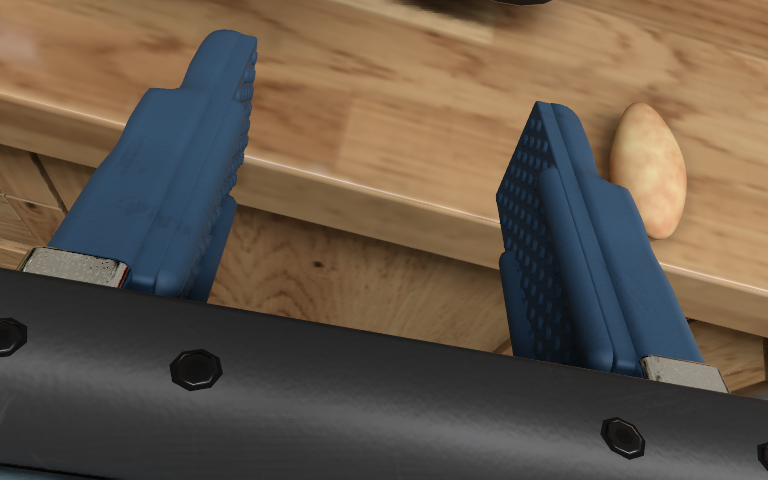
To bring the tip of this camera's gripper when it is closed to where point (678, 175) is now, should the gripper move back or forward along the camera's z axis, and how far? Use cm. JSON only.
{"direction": "forward", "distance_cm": 10.4}

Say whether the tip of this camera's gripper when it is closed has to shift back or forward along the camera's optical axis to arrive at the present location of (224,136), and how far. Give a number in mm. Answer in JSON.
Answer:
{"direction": "back", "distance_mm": 42}

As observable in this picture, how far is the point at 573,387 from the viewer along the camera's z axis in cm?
7.0

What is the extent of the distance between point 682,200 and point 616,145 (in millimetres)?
33

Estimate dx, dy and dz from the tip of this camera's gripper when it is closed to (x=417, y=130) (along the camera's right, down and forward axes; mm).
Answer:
(13, -17, 115)

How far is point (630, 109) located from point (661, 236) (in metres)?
0.054

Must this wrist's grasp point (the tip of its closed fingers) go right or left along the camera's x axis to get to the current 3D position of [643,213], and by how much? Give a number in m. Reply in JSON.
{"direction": "right", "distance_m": 0.101}

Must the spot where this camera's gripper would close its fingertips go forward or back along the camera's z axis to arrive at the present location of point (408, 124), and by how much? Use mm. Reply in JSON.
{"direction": "forward", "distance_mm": 115}

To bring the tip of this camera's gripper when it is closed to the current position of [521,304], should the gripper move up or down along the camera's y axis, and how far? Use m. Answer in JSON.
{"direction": "down", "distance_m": 0.040}

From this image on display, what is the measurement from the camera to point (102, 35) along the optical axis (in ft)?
0.846

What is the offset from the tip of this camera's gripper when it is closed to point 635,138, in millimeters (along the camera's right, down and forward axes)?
(100, -13, 108)

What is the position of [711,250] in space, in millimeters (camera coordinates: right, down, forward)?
(134, 4, 267)

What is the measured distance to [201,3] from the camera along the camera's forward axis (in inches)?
10.77

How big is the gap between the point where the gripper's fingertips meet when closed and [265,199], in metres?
0.130

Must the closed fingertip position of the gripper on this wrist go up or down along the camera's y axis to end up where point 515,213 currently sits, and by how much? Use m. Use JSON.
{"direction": "down", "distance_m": 0.021}

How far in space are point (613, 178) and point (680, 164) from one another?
0.084 feet

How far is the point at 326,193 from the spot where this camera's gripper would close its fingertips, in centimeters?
10.9

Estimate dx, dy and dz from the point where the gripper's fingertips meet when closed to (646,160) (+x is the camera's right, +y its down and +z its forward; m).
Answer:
(0.102, -0.004, 0.104)

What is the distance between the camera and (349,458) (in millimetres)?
58

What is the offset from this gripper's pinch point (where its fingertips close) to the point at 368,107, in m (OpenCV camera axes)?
(-0.007, -0.027, 0.115)
